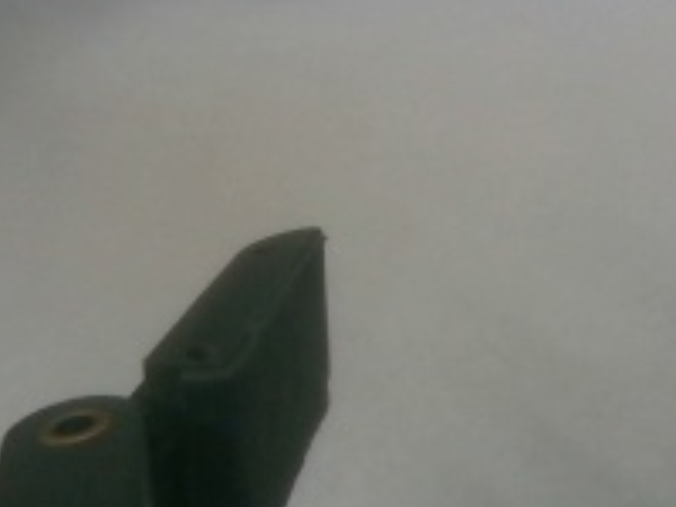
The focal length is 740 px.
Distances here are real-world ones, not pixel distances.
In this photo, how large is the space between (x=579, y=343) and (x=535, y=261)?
30 millimetres

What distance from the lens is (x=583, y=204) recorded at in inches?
8.61

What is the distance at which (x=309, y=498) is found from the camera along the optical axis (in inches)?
7.24

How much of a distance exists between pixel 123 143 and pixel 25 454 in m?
0.232

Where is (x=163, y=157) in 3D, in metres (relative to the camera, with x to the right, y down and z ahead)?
(-0.061, -0.035, 0.278)

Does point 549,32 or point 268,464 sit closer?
point 268,464

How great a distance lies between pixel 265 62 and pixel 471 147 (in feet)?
0.329

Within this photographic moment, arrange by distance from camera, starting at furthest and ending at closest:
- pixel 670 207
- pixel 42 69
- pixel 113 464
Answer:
pixel 42 69 → pixel 670 207 → pixel 113 464

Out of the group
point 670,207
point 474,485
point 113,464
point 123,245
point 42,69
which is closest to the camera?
point 113,464

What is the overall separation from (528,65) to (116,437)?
232 mm

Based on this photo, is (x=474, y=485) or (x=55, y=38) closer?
(x=474, y=485)

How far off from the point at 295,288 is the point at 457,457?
0.359 feet

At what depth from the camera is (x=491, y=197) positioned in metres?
0.230

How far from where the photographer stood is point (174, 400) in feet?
0.234

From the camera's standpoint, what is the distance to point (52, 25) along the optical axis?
353 millimetres

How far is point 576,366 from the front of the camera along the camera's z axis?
0.612 feet

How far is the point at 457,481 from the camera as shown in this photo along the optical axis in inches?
6.95

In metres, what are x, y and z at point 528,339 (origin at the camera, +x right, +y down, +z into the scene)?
(0.052, 0.024, 0.195)

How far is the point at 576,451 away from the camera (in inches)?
6.81

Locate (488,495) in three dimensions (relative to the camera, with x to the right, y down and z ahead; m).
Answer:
(0.036, 0.057, 0.173)

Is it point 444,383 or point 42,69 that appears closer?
point 444,383

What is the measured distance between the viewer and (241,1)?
333 mm

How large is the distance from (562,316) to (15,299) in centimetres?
16.9
